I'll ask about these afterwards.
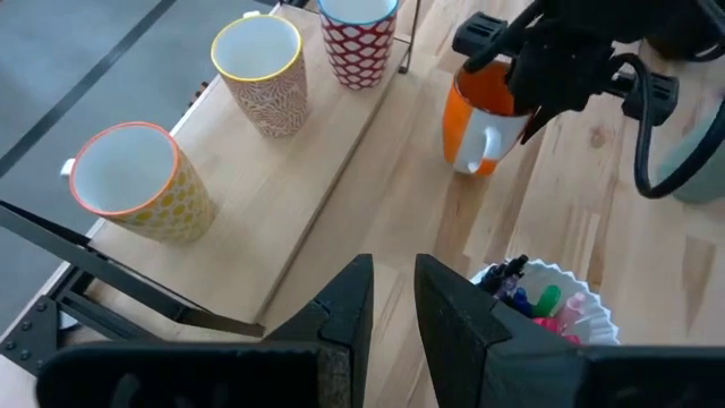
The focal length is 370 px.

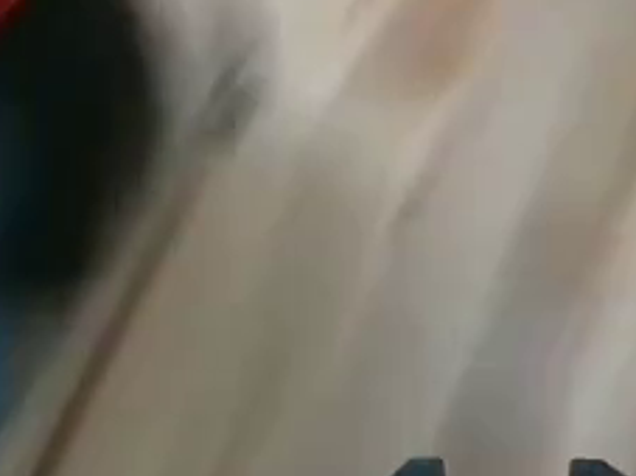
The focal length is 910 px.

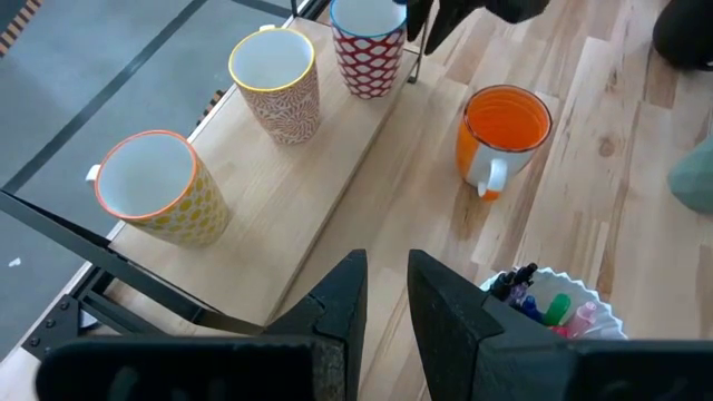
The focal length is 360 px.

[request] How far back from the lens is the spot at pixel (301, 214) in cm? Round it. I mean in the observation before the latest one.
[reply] 37 centimeters
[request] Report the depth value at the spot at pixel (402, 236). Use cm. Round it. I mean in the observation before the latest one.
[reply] 36 centimeters
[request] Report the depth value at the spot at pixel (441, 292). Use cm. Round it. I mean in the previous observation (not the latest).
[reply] 35 centimeters
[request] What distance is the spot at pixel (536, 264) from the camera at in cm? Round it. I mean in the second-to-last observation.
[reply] 35 centimeters
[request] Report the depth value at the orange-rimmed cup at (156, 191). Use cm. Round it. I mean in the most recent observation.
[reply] 32 centimeters
